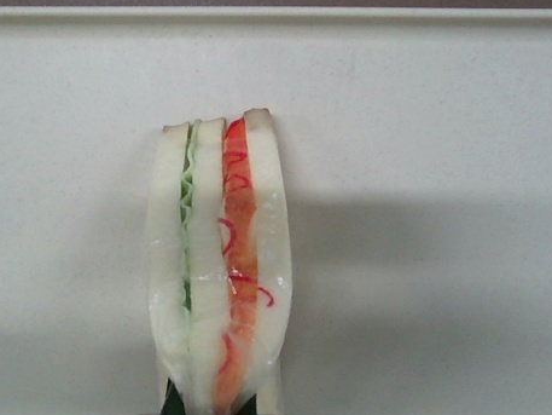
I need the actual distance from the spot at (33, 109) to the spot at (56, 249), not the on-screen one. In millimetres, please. 64 millimetres
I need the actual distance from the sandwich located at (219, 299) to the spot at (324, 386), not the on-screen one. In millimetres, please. 115 millimetres
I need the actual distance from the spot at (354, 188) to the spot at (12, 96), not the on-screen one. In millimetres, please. 156 millimetres
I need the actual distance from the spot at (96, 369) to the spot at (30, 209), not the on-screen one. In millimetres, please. 84 millimetres
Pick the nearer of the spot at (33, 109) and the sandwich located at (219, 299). the sandwich located at (219, 299)
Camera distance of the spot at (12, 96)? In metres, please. 0.202 metres
